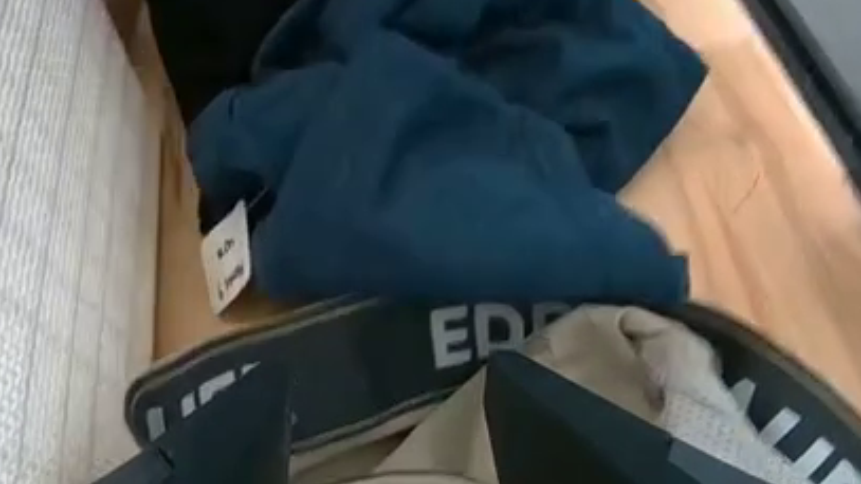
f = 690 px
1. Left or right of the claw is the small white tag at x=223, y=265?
Looks like left.
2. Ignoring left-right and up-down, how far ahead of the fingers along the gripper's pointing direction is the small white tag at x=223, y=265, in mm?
Around 166 millimetres forward.
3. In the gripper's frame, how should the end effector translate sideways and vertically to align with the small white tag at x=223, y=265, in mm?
Shift 56 millimetres left and 37 millimetres down.
